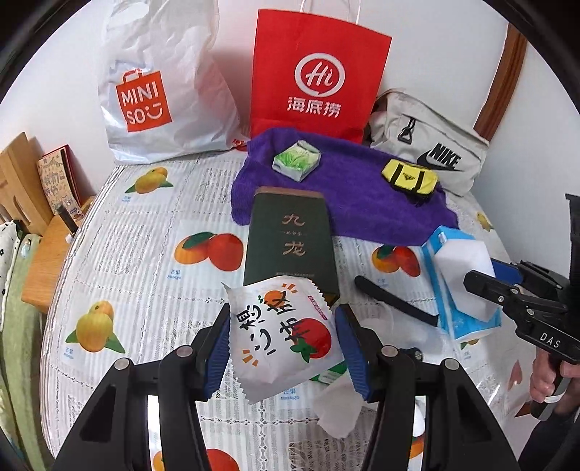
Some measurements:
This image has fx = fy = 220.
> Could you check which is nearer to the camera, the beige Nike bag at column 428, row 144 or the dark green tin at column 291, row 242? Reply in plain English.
For the beige Nike bag at column 428, row 144 versus the dark green tin at column 291, row 242, closer to the camera is the dark green tin.
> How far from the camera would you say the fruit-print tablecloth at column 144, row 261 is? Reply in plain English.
The fruit-print tablecloth at column 144, row 261 appears at a camera distance of 22.7 cm.
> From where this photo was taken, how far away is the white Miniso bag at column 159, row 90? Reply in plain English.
The white Miniso bag at column 159, row 90 lies at roughly 20.6 cm from the camera.
